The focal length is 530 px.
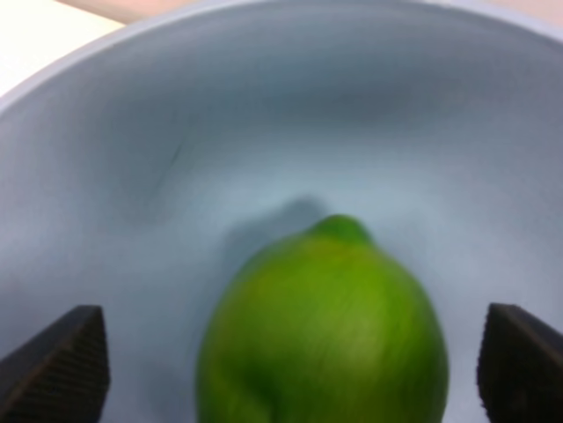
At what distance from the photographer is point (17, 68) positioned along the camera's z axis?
0.237 meters

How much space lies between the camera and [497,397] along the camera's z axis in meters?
0.111

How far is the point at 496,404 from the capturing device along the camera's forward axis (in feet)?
0.365

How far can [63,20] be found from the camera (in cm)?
24.0

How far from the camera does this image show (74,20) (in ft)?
0.783

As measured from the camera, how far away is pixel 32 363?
0.297ft
